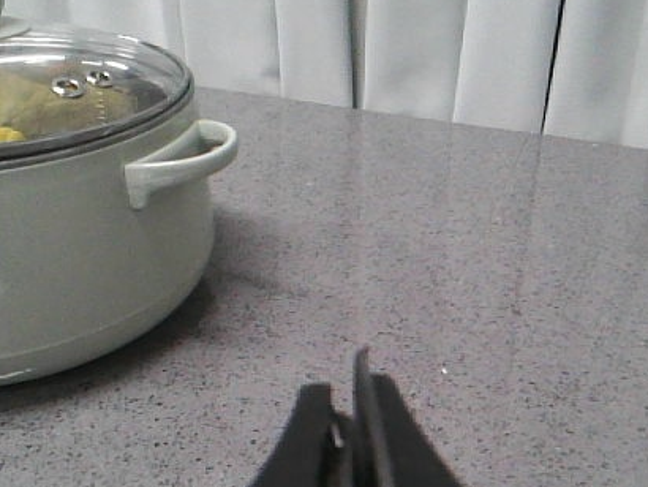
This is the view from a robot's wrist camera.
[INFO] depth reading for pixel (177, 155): 41.3 cm.
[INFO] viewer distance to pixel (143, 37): 90.4 cm.
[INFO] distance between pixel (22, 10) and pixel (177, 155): 65.4 cm.
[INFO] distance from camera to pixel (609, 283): 52.5 cm.
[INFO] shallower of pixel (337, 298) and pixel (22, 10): Pixel (337, 298).
